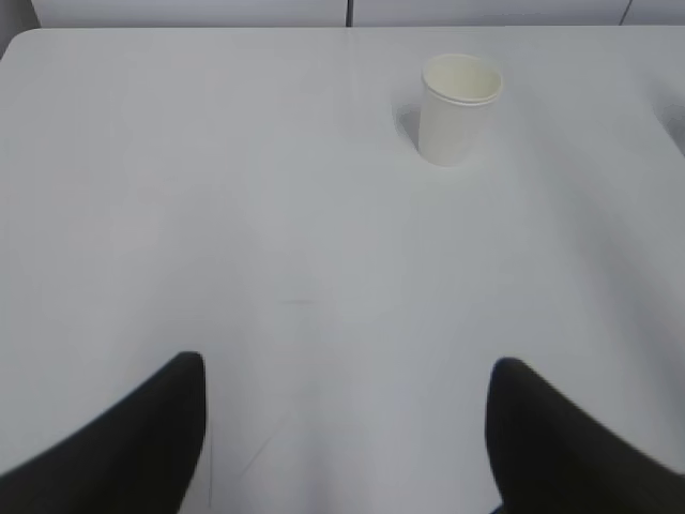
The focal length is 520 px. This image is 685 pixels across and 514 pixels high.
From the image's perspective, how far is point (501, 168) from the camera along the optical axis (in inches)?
20.43

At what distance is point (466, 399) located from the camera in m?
0.36

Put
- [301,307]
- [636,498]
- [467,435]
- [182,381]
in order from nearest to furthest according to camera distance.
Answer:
[636,498]
[182,381]
[467,435]
[301,307]

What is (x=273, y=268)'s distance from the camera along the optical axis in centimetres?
42.5

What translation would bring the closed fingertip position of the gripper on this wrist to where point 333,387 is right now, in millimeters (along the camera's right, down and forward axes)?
(-9, 66, 242)

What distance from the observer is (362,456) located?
33.3 cm

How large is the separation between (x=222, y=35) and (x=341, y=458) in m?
0.53

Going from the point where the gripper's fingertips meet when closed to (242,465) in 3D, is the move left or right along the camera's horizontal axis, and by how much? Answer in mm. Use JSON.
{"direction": "left", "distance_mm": 64}

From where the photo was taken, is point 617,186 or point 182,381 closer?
point 182,381

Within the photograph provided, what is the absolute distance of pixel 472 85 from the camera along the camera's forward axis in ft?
1.66

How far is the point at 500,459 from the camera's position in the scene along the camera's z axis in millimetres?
111

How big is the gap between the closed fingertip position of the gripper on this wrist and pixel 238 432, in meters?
0.25

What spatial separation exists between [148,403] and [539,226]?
0.43 m

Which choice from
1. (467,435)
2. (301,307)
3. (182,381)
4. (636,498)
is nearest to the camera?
(636,498)

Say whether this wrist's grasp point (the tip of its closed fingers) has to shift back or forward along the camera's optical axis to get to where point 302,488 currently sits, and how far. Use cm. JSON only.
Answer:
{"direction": "forward", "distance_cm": 19.9}

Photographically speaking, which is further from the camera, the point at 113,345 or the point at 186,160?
the point at 186,160

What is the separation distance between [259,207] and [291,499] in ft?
0.80

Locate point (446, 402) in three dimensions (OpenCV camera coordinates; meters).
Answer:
(0.071, 0.110, 0.359)

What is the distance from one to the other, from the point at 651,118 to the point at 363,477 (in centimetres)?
50.4

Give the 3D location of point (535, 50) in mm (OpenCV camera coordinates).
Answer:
(244, -239, 670)

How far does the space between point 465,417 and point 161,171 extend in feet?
1.11

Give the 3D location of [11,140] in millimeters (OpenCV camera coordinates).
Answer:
(-317, -95, 508)

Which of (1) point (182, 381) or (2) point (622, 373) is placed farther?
(2) point (622, 373)

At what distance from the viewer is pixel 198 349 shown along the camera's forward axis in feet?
1.23

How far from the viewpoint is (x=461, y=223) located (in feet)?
1.53

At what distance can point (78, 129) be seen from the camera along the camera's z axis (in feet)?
1.72

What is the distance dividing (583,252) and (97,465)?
0.45 meters
